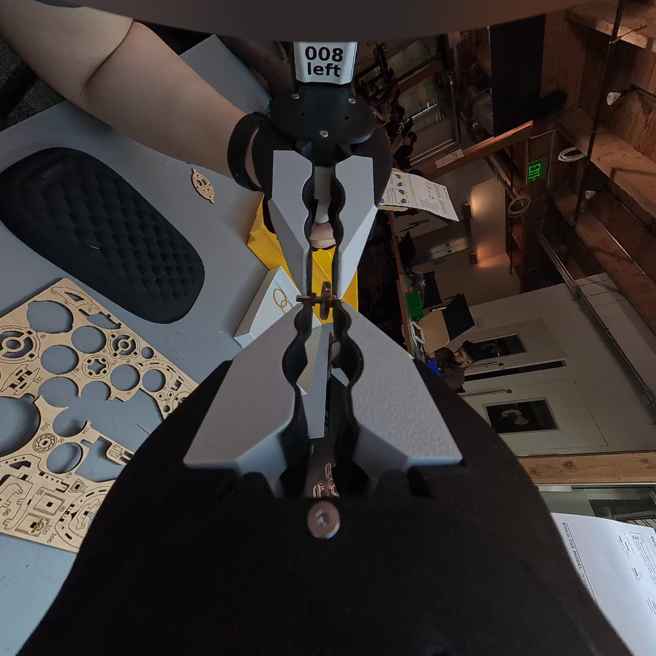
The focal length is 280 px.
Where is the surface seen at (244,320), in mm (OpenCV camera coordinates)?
(-132, -12, 436)

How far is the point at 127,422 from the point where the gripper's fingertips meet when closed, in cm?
24.2

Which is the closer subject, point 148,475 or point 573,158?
point 148,475

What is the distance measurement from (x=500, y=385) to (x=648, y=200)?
276.4cm

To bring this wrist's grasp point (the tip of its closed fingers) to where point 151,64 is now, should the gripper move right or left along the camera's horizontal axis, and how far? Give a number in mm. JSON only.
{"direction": "left", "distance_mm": 169}

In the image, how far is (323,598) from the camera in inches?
1.63

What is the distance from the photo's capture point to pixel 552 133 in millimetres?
4274

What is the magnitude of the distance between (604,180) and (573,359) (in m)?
2.545

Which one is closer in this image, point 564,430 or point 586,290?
point 564,430

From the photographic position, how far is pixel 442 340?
2174 mm

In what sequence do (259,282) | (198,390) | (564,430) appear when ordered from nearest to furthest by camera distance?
1. (198,390)
2. (259,282)
3. (564,430)

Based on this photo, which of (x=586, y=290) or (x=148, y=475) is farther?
(x=586, y=290)

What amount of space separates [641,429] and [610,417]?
277 mm

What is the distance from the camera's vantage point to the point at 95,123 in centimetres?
30.9

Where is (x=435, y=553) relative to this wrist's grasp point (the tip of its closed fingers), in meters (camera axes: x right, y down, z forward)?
(0.019, 0.051, -0.107)

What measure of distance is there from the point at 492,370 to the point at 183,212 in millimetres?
5007

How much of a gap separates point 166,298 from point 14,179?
0.469 ft

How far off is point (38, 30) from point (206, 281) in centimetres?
25.5

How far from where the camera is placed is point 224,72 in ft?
2.003

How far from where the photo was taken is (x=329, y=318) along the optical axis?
657 millimetres

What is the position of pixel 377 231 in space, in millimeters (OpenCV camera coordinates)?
(670, -1304, 3732)

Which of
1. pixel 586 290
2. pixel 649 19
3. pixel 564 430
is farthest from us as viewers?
pixel 586 290

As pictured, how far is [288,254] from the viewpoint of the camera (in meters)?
0.156

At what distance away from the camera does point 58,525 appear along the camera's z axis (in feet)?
0.662

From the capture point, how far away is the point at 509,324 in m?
4.780

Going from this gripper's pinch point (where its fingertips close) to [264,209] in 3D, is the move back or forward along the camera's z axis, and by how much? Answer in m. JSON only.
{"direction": "forward", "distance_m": 0.037}

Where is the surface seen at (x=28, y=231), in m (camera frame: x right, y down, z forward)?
(-0.243, -0.079, 0.224)
